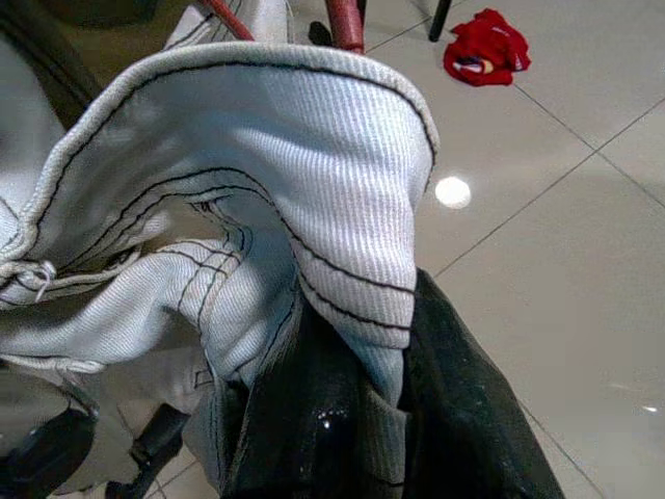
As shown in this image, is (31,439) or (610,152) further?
(610,152)

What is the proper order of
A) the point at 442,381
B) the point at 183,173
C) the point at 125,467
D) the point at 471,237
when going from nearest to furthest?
1. the point at 442,381
2. the point at 183,173
3. the point at 125,467
4. the point at 471,237

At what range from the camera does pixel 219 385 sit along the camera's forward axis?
102 mm

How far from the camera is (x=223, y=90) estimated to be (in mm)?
60

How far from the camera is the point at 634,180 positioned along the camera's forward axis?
90.9 centimetres

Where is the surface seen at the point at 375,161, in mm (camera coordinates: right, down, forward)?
(6, -11, 56)

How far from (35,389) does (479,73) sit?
3.395 feet

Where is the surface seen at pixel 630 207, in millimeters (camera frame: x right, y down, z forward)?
(634, -80, 884)

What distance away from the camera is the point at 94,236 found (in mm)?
93

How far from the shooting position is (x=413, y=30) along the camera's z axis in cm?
108.4

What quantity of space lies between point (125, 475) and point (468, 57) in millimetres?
1091

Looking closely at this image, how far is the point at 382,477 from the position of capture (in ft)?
0.20

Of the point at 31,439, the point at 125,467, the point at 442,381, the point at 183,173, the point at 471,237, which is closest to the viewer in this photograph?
the point at 442,381

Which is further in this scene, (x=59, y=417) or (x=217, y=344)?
(x=59, y=417)

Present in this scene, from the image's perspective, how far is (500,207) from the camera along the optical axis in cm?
88.5

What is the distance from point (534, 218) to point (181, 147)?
0.92 m

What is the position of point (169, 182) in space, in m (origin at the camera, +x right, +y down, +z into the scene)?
(-0.035, -0.013, 0.089)

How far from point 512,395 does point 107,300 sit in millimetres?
91

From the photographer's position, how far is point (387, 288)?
0.06 meters

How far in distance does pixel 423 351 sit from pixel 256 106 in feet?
0.14

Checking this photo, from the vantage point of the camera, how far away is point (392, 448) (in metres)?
0.06

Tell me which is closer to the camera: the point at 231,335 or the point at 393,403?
the point at 393,403

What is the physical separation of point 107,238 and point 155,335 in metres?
0.03
